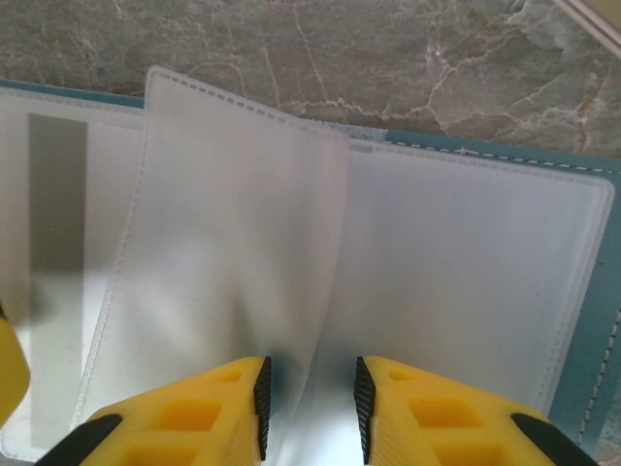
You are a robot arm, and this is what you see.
Q: What is the distance between the camera and the spot at [221, 253]?
A: 3.5 inches
Q: Need the farther of the spot at [343, 198] and the spot at [234, 446] from the camera.
A: the spot at [343, 198]
Q: Camera-to-spot at [314, 236] range?
A: 3.3 inches
Q: Under 2.5 inches from the camera, the spot at [244, 199]? Return a boolean.
A: false
